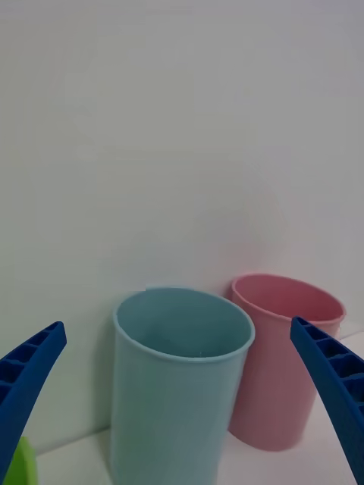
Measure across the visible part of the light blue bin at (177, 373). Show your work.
Physical span ≈ 13.7 cm
Opposite edges: (114, 385), (236, 388)
Span in the image = √((236 − 114)² + (388 − 385)²) = 122 px
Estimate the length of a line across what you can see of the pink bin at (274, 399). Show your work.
Physical span ≈ 26.1 cm
Opposite edges: (286, 449), (288, 278)
Span in the image = √((288 − 286)² + (449 − 278)²) = 171 px
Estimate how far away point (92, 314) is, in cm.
38.4
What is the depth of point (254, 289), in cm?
51.8
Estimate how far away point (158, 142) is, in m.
0.366
